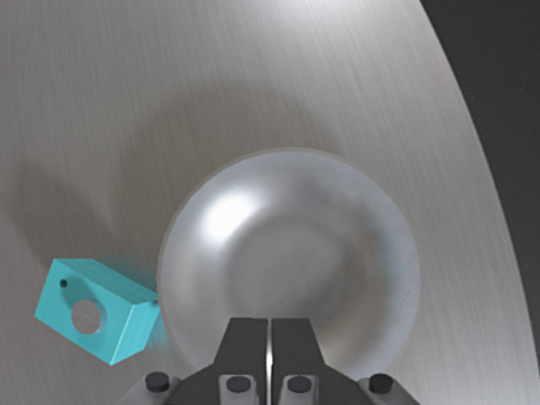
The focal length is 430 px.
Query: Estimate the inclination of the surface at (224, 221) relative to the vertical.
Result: About 52°
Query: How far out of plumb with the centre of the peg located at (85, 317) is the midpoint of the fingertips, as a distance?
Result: About 13.2 cm
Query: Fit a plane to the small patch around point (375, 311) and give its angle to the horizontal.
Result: About 38°
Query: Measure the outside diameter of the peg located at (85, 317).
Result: About 2.2 cm
